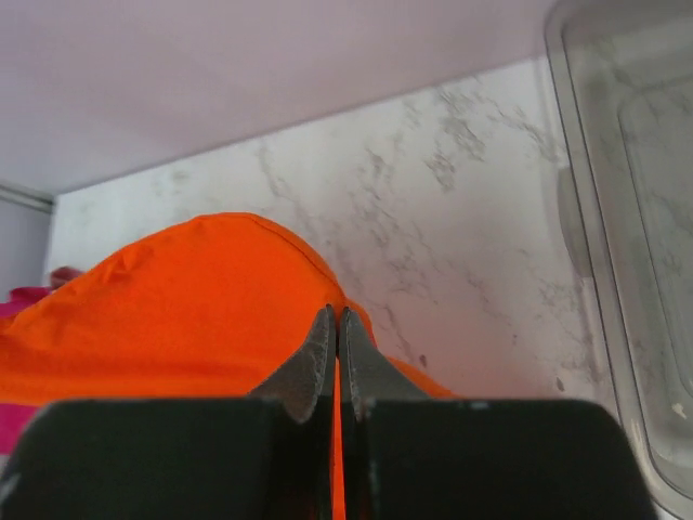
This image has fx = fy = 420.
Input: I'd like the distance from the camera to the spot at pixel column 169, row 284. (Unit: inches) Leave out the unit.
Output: 9.1
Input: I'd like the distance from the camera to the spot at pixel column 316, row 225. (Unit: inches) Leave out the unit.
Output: 21.1
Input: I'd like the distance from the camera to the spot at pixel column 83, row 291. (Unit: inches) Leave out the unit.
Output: 9.3
